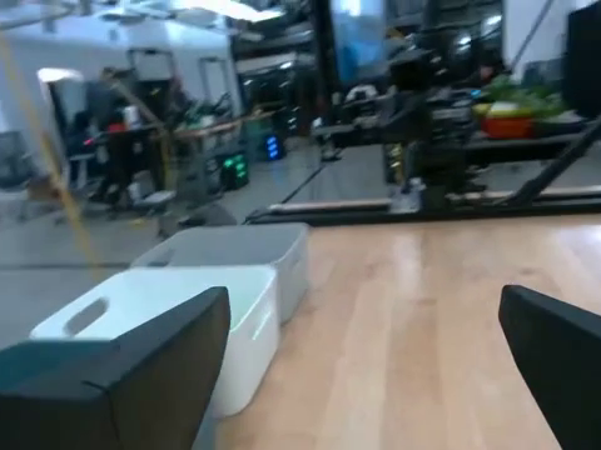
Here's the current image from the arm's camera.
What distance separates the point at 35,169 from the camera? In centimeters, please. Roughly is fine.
501 cm
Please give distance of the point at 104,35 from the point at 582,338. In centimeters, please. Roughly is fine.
557 cm
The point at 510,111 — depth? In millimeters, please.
1008 mm
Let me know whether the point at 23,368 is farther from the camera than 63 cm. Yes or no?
No
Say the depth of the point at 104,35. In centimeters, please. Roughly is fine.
469 cm
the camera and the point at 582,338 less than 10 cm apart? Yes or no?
Yes
